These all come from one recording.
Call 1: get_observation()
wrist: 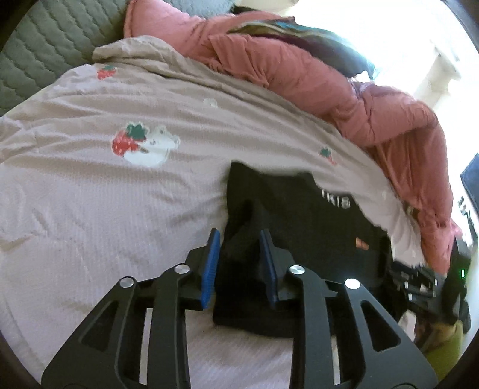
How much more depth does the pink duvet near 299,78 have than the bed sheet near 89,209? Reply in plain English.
Roughly 10.9in.
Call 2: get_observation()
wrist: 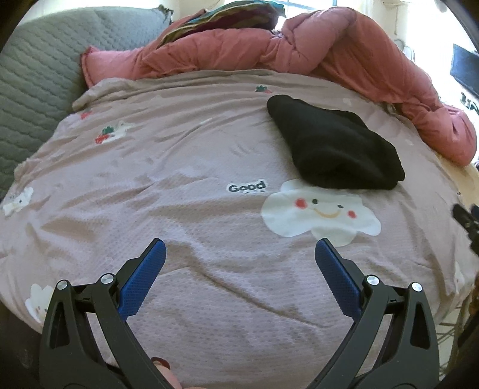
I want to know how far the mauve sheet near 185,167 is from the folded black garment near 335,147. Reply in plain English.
Somewhere around 8.1in.
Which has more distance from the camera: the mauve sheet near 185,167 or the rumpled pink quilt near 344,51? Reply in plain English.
The rumpled pink quilt is deeper.
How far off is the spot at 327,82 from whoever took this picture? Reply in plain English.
About 20.7in from the camera.
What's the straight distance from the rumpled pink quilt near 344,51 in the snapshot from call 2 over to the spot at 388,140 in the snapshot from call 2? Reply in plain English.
approx 15.7in
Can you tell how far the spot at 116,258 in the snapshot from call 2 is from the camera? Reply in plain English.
Somewhere near 5.7in.
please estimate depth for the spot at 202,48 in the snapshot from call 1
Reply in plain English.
The spot at 202,48 in the snapshot from call 1 sits about 14.7in away.
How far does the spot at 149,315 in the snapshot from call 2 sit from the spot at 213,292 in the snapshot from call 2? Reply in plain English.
2.4in
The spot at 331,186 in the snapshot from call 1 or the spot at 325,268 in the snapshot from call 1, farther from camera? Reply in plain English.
The spot at 331,186 in the snapshot from call 1 lies farther out.
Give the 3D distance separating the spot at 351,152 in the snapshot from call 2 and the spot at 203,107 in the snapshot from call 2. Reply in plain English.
Estimated: 13.0in.
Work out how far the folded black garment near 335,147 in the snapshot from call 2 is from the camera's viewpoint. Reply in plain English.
Roughly 8.3in from the viewpoint.
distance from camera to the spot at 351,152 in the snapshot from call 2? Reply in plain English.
It's roughly 8.3in from the lens.
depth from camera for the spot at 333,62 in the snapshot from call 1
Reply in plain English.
17.5in.
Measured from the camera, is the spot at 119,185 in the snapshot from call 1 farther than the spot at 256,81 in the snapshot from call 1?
no
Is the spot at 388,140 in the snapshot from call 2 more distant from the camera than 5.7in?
yes
